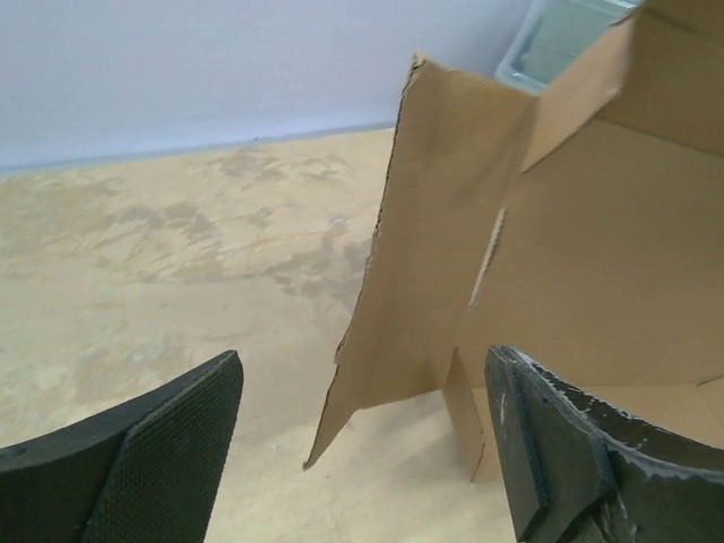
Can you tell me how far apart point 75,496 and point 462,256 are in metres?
0.213

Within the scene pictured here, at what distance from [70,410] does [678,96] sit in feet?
1.305

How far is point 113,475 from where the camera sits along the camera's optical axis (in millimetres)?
79

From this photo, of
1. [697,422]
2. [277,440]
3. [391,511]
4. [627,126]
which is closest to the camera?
[627,126]

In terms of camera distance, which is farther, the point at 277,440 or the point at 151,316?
the point at 151,316

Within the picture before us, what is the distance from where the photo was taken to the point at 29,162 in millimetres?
485

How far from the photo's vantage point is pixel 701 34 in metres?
0.206

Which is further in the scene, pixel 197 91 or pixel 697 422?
pixel 197 91

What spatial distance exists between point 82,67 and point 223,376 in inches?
17.38

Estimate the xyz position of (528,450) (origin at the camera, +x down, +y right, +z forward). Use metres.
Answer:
(0.040, 0.037, 0.104)

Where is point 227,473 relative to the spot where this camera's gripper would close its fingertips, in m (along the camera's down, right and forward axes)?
(0.097, -0.084, 0.152)

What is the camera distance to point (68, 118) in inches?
18.81

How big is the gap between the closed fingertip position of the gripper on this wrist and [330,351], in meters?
0.228

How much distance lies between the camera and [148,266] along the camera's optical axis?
0.403m

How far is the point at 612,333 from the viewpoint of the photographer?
0.338m

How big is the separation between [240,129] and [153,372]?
32.0 centimetres

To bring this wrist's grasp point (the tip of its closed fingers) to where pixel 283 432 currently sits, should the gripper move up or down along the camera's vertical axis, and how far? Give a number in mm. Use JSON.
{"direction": "down", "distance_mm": 80}

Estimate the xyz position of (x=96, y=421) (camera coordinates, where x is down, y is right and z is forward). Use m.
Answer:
(0.028, -0.050, 0.094)

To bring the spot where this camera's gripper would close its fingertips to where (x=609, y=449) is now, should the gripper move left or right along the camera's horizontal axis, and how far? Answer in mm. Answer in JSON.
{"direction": "right", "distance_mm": 36}

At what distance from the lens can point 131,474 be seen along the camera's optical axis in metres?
0.084

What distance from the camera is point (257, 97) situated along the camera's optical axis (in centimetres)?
54.8

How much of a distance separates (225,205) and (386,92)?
0.909ft

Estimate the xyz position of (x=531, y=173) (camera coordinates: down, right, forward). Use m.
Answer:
(-0.052, 0.089, 0.250)

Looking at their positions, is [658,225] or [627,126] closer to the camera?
[627,126]

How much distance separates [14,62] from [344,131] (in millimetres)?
330

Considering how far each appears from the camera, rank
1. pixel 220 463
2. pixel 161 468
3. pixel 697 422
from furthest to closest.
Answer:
pixel 697 422, pixel 220 463, pixel 161 468

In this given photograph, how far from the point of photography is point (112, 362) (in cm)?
34.0
